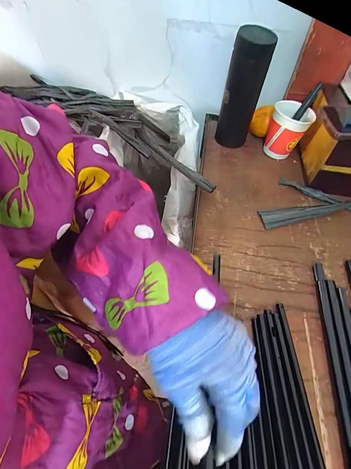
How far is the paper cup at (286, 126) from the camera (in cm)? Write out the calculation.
Opposite edges: (300, 103), (272, 158)
Physical size ≈ 12.3 cm
Size in pixels = √((300 - 272)² + (158 - 103)²) = 62 px
Focal length ≈ 260 px
Distance from the camera = focal length × physical size / size in pixels = 260 × 12.3 / 62 = 51.6 cm
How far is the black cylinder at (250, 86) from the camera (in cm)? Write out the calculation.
Opposite edges: (262, 26), (224, 147)
Physical size ≈ 23.3 cm
Size in pixels = √((262 - 224)² + (147 - 26)²) = 127 px
Distance from the camera = focal length × physical size / size in pixels = 260 × 23.3 / 127 = 47.7 cm
